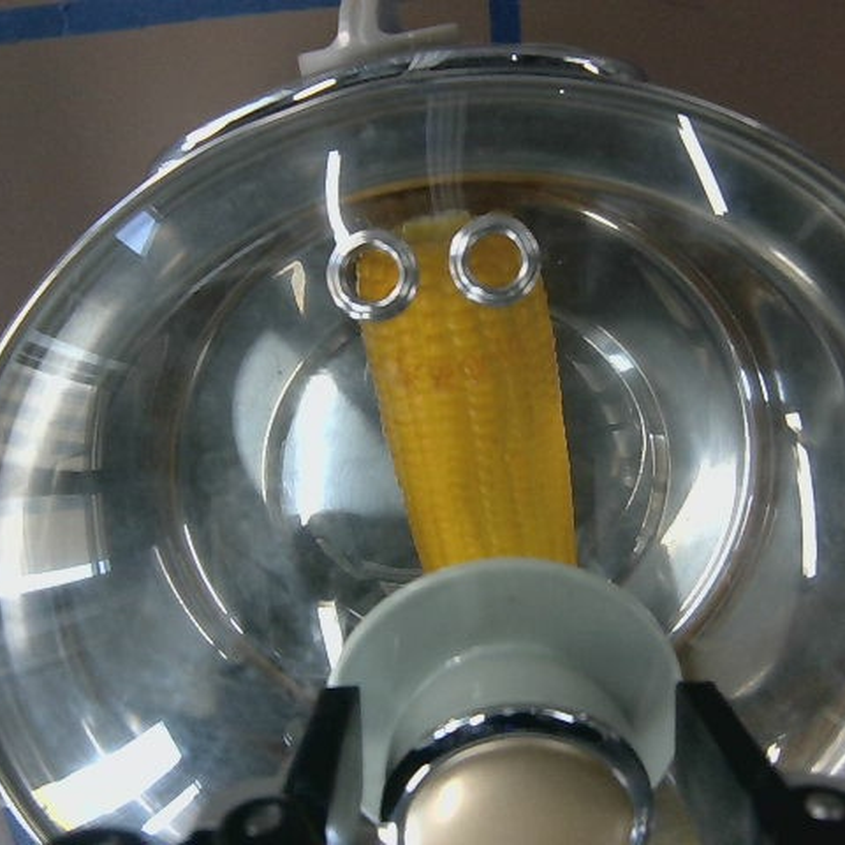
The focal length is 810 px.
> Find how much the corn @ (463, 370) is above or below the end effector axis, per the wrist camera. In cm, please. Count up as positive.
+6.7
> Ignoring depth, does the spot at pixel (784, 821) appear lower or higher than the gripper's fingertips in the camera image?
lower
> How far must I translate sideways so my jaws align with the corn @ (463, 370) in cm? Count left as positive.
+1.0
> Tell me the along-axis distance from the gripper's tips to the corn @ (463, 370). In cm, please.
5.5
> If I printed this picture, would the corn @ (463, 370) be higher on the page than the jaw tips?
yes
